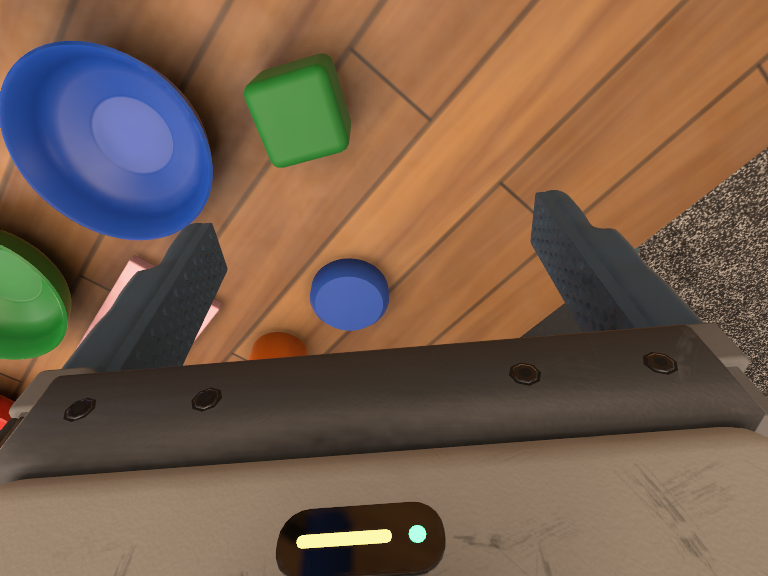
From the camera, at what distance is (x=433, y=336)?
48.7 cm

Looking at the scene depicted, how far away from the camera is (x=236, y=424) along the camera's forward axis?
0.068 metres

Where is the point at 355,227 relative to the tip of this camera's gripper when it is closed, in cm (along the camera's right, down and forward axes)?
(-2.2, -3.4, 24.7)

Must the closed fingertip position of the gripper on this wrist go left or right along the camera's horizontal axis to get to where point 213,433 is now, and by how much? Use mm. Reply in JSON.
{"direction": "left", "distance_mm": 22}

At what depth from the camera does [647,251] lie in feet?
4.429

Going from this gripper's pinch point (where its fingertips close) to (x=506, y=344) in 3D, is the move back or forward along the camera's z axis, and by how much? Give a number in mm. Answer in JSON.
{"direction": "back", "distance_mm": 86}

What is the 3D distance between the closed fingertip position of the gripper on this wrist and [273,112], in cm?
17.7

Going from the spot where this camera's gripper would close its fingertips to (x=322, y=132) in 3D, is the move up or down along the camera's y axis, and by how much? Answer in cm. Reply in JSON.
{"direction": "up", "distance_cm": 8.4}

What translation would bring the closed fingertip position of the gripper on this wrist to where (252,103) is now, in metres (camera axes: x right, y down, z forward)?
(-0.081, -0.098, 0.130)

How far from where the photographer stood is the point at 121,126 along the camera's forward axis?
348 mm

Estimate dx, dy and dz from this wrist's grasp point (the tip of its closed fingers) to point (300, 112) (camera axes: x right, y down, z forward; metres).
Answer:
(-0.051, -0.094, 0.134)

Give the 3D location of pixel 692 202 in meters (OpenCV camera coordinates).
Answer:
(0.272, -0.075, 0.404)

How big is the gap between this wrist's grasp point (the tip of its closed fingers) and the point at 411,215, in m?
0.247

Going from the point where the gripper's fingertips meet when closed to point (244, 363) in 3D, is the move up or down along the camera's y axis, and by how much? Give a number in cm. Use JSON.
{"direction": "down", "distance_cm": 3.3}

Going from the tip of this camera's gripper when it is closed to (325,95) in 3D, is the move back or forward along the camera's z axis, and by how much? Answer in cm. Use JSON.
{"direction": "forward", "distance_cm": 12.9}

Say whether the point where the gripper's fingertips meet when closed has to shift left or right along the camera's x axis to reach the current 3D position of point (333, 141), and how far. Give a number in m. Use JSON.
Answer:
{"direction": "left", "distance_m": 0.031}

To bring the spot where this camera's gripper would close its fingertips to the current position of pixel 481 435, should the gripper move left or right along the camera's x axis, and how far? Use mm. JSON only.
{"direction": "right", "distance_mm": 17}

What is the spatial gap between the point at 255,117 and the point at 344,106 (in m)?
0.066

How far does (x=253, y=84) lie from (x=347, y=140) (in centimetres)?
6.8

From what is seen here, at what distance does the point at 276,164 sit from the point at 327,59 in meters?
0.079
